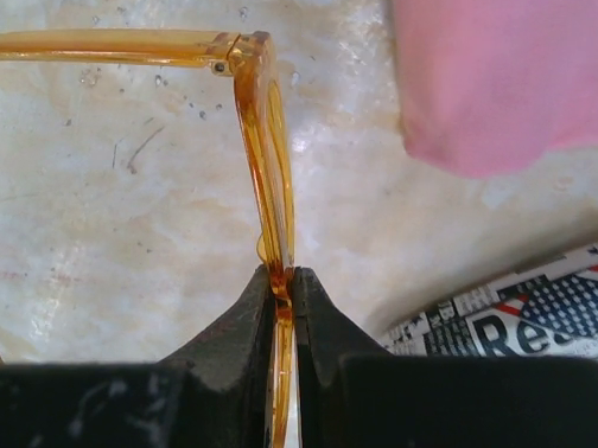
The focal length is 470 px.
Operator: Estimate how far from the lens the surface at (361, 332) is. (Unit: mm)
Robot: About 93 mm
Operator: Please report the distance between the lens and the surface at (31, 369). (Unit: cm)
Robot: About 3.4 cm
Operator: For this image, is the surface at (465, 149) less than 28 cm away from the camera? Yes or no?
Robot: Yes
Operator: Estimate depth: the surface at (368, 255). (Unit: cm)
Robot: About 22.8 cm
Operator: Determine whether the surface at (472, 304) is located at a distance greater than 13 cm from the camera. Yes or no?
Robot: Yes
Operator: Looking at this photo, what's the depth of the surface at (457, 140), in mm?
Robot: About 160 mm
